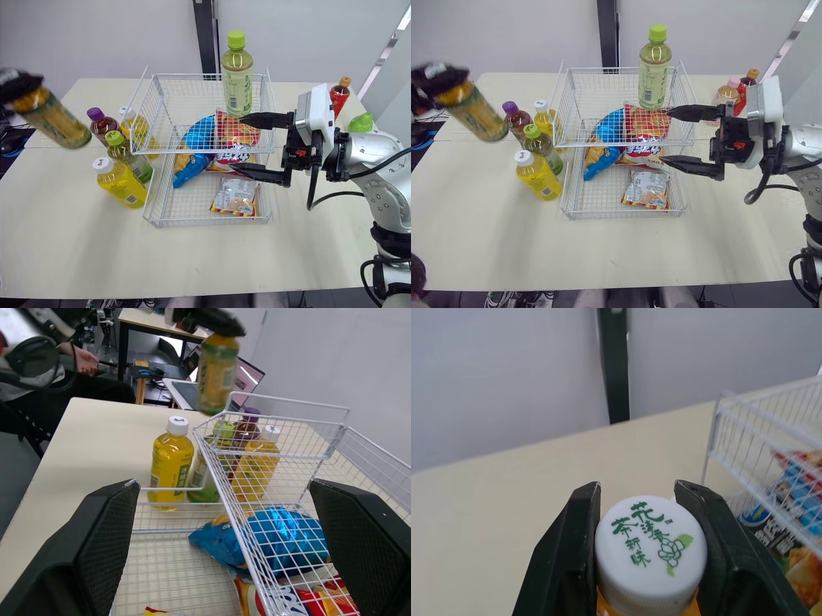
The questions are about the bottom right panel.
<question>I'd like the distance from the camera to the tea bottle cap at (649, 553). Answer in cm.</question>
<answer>roughly 6.6 centimetres</answer>
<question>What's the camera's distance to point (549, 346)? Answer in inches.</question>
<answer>roughly 24.8 inches</answer>
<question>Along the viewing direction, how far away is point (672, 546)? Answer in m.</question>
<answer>roughly 0.067 metres</answer>
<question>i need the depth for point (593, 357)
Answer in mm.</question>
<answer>roughly 683 millimetres</answer>
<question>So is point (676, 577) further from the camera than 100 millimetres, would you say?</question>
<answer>no</answer>
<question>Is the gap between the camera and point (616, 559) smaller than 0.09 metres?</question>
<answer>yes</answer>
